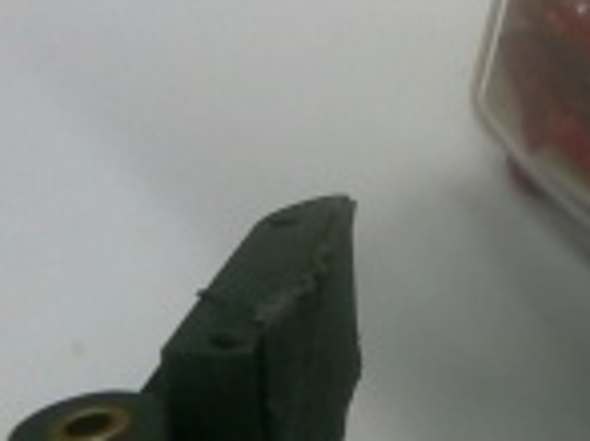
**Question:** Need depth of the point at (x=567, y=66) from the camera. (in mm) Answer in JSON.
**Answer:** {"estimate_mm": 167}

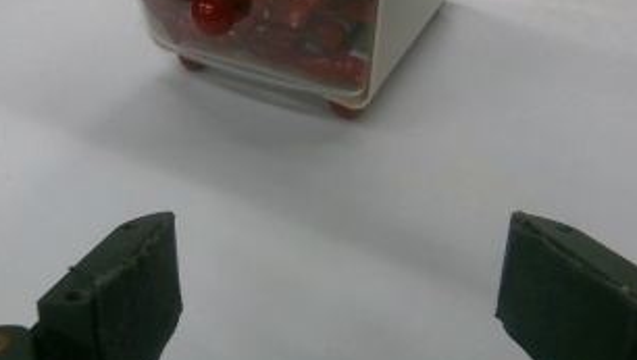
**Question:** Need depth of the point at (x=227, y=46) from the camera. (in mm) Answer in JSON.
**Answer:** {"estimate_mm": 208}

